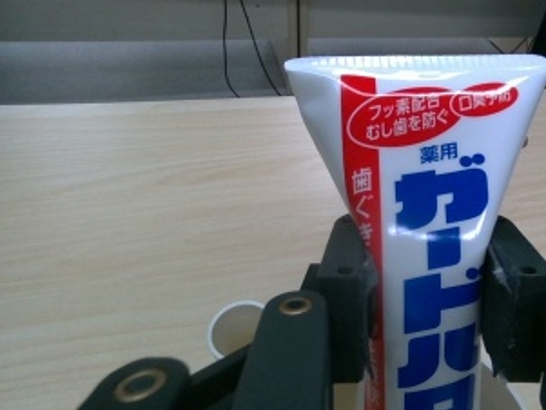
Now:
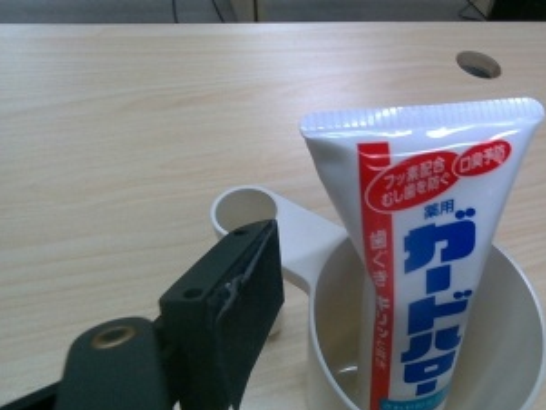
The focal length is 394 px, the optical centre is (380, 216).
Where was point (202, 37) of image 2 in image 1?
[239, 111]
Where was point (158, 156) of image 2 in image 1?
[186, 231]
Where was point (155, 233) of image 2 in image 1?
[174, 310]
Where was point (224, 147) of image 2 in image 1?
[248, 222]
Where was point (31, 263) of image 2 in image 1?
[59, 339]
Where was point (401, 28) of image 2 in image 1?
hidden
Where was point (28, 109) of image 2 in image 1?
[78, 184]
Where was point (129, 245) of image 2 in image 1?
[149, 323]
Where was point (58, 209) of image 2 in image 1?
[90, 283]
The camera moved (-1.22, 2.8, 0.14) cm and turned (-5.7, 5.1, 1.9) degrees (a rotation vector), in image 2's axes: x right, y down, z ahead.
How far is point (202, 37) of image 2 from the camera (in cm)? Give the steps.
Same point in image 1: (239, 111)
Lens distortion: small
With the camera's turn undone = (239, 111) rotated by (5.7, -5.1, -1.9) degrees = (188, 69)
Disparity in y = 69 − 37 = 32 px
Pixels from centre = 69 − 216 = -147 px
Depth = (focal length × move down − pixels from centre × move ahead) ÷ disparity = (394 × 2.8 − (-147) × 0.14) ÷ 32 = (1103.2 − (-20.58)) ÷ 32 = 1123.78 ÷ 32 = 35.1 cm
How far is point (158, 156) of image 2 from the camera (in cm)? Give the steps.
Same point in image 1: (186, 231)
Lens distortion: small
With the camera's turn undone = (186, 231) rotated by (5.7, -5.1, -1.9) degrees = (140, 199)
Disparity in y = 199 − 156 = 43 px
Pixels from centre = 199 − 216 = -17 px
Depth = (focal length × move down − pixels from centre × move ahead) ÷ disparity = (394 × 2.8 − (-17) × 0.14) ÷ 43 = (1103.2 − (-2.38)) ÷ 43 = 1105.58 ÷ 43 = 25.7 cm
